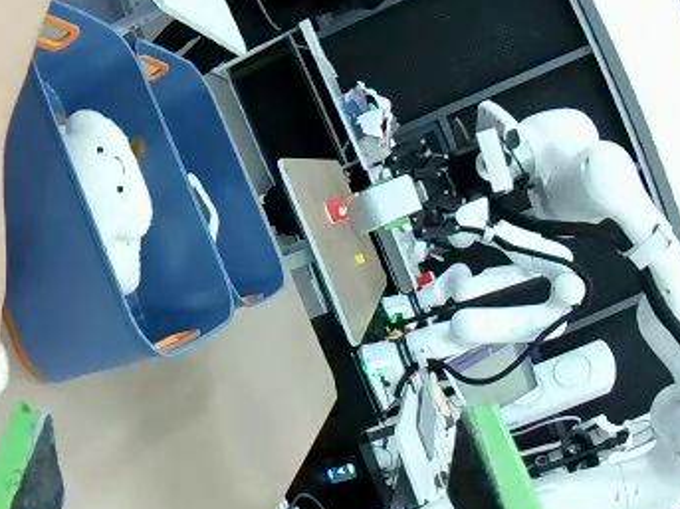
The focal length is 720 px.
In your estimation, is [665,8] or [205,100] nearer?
[205,100]

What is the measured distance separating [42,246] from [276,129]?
14.030ft

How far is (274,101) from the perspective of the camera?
4.588 meters

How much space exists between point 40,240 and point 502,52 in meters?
4.181

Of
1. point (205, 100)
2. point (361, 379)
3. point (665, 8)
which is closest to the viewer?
point (205, 100)

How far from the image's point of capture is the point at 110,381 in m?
0.548

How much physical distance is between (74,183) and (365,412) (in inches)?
70.98

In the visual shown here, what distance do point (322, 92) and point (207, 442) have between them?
12.263 feet

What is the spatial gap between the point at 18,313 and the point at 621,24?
4342 millimetres

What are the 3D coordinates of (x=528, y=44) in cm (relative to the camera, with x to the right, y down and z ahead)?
(118.6, -126.6, 421.0)

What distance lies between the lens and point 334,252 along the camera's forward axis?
7.287 feet

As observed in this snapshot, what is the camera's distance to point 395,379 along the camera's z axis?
2221mm

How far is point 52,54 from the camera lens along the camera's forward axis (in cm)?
57.8

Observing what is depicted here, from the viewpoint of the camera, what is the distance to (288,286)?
1.156 metres

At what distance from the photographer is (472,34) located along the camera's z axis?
4246 millimetres

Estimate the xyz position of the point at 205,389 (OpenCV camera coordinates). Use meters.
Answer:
(-0.134, 0.138, 0.714)

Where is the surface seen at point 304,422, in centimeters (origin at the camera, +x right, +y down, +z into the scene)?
(-4.6, 23.4, 98.1)

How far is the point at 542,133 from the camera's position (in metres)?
0.947

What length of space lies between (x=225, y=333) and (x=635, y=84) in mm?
3989

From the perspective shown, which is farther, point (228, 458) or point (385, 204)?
point (385, 204)

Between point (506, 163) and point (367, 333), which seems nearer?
point (506, 163)

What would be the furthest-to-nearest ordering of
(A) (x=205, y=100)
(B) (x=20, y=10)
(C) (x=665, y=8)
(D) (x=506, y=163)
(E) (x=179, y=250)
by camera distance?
(C) (x=665, y=8) > (D) (x=506, y=163) > (A) (x=205, y=100) > (E) (x=179, y=250) > (B) (x=20, y=10)

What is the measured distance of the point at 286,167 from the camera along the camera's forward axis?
205.7 centimetres
